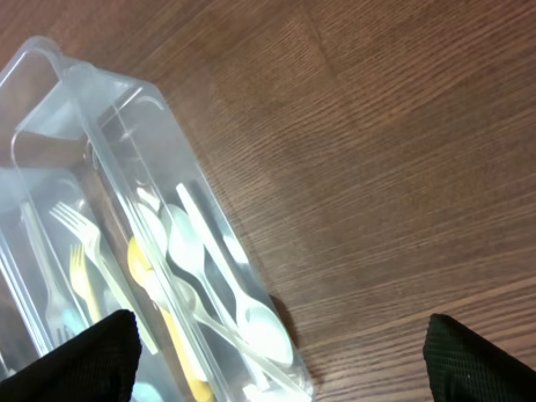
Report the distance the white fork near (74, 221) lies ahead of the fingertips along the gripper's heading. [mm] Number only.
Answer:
254
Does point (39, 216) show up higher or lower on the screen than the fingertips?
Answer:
higher
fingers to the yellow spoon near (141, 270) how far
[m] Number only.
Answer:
0.27
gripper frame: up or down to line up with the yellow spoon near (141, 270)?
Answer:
down
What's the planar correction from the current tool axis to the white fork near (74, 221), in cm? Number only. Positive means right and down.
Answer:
(-21, 11)
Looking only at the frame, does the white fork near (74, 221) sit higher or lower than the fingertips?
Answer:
higher
